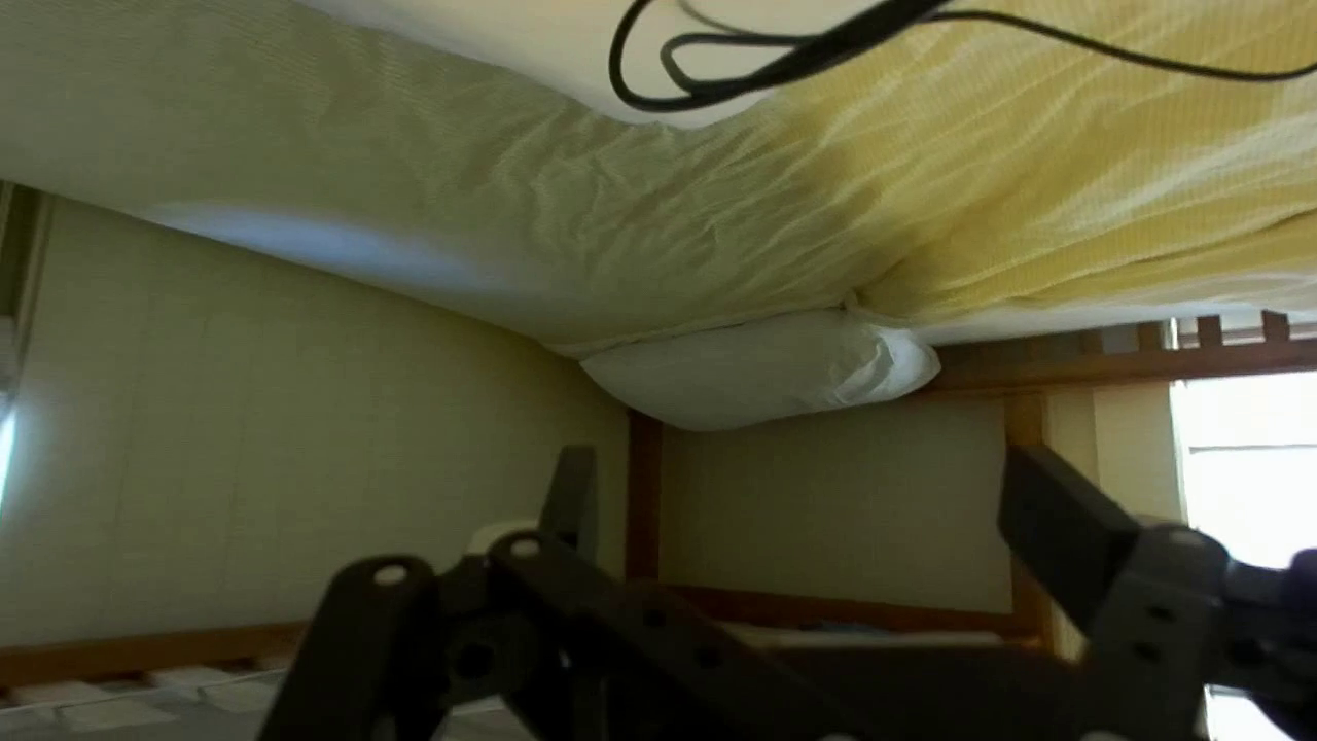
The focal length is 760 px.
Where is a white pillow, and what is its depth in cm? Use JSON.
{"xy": [807, 361], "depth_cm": 136.5}
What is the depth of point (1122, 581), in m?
0.098
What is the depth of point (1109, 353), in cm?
139.1
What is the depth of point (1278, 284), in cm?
94.0
